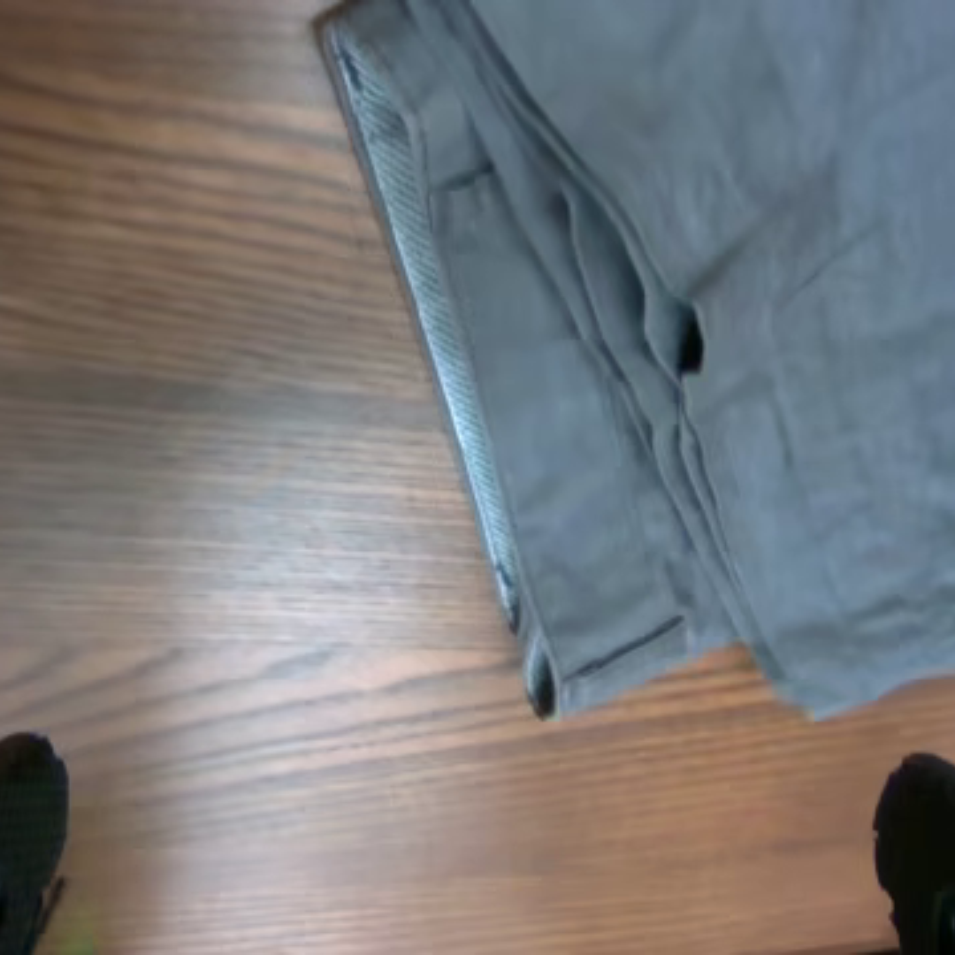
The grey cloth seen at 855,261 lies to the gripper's right.
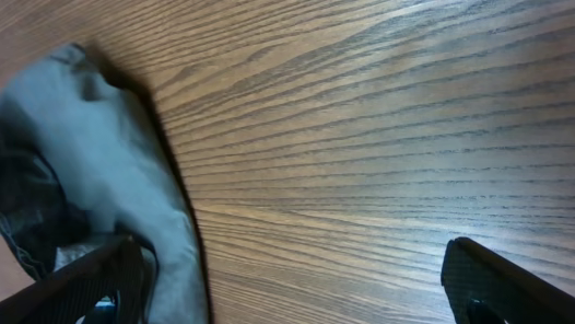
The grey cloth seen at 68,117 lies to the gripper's left.
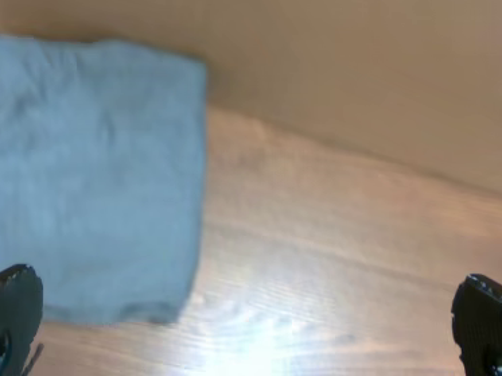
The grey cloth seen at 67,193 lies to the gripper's left.
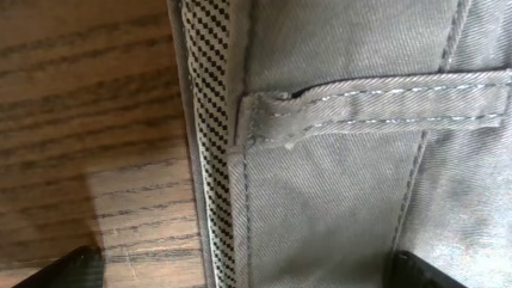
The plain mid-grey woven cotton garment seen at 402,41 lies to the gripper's right.
